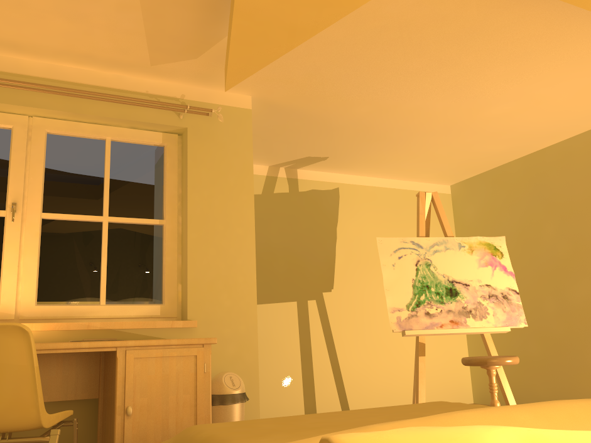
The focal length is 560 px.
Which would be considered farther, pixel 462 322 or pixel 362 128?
pixel 362 128

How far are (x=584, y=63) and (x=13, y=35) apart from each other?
3507 millimetres

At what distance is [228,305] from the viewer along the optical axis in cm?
353

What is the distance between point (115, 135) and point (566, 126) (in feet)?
12.1

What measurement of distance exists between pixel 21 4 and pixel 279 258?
315 centimetres

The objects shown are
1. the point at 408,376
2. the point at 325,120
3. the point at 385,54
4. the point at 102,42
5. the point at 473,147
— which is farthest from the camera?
the point at 408,376

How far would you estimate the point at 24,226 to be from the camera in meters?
3.24

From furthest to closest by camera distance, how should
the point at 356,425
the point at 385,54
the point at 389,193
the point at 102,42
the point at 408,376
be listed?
the point at 389,193
the point at 408,376
the point at 385,54
the point at 102,42
the point at 356,425

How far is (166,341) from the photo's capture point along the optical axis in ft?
8.60

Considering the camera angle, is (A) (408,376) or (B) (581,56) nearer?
(B) (581,56)

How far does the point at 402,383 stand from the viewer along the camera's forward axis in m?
5.60

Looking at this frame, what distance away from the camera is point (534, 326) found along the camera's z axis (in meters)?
5.29

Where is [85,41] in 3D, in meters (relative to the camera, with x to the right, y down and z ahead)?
(-1.19, -1.03, 3.14)

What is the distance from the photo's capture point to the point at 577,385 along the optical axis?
4851 millimetres

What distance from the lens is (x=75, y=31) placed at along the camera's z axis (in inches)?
120

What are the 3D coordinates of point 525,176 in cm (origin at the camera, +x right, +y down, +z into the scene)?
(225, -45, 549)

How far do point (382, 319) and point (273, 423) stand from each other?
402 cm

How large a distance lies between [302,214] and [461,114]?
183 cm

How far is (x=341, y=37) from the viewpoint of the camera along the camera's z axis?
10.6ft

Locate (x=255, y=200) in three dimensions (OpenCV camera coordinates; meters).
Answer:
(-0.39, -0.20, 5.33)

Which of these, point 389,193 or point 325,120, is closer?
point 325,120

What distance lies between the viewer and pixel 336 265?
5.57 m

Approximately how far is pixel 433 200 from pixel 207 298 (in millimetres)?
2038
